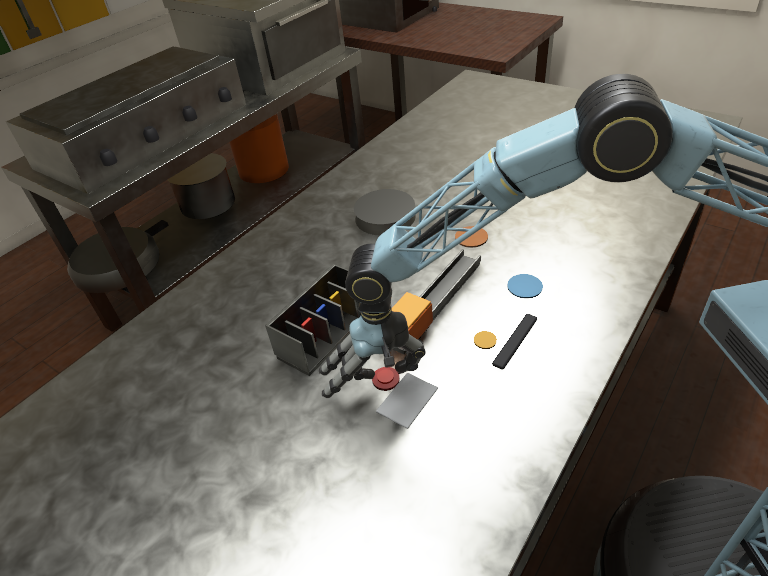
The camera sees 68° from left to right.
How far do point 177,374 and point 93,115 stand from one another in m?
1.10

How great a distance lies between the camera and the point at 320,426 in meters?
1.17

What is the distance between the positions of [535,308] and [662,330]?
135.1 centimetres

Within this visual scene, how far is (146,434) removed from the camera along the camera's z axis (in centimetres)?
119.0

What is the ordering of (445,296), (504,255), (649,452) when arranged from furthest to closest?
(649,452) > (504,255) > (445,296)

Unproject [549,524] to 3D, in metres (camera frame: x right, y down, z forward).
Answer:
(0.538, 0.769, 1.859)

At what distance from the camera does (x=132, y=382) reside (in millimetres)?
1299

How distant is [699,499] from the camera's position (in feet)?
5.16

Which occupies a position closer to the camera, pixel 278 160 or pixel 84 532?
pixel 84 532

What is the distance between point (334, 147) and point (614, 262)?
1.96m

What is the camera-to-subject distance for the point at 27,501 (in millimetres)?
1098

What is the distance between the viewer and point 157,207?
3.50m

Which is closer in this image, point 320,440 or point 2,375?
point 320,440

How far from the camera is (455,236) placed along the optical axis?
5.201ft

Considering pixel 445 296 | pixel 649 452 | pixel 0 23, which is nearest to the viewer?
pixel 445 296

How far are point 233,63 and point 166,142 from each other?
42.6 cm

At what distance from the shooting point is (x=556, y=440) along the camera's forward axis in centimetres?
109.6

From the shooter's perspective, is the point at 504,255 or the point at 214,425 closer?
the point at 214,425

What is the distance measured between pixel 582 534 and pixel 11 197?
3313 millimetres

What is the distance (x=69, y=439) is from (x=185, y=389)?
0.25 meters

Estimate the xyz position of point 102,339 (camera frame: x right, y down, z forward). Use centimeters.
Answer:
(-132.1, 24.2, 268.3)

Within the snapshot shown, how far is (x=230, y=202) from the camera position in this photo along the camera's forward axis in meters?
2.69

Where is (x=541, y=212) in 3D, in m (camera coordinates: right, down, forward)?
(0.452, -0.217, 1.643)
